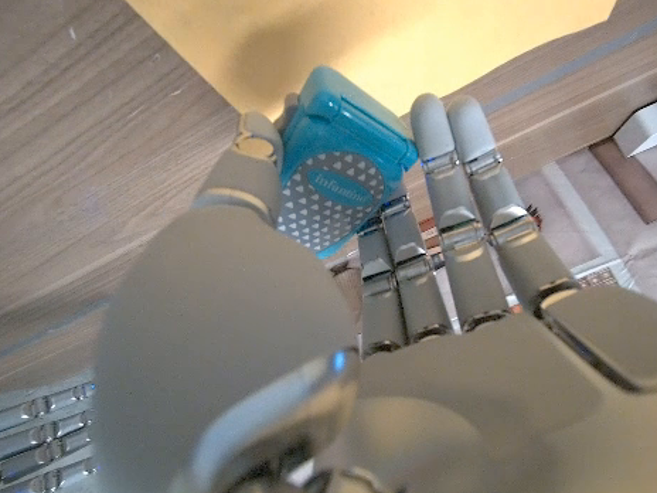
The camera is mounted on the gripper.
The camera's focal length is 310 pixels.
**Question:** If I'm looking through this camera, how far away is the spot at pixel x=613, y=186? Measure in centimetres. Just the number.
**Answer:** 48.9

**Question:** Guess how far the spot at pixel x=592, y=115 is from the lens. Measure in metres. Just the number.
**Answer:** 0.422

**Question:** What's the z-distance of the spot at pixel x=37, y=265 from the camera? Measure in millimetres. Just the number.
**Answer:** 360

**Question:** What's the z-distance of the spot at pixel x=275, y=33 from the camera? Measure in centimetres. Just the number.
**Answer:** 20.6

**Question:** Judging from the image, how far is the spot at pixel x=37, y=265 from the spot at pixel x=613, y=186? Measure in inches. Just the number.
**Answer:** 31.7

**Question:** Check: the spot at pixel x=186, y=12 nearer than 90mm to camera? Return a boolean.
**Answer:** false

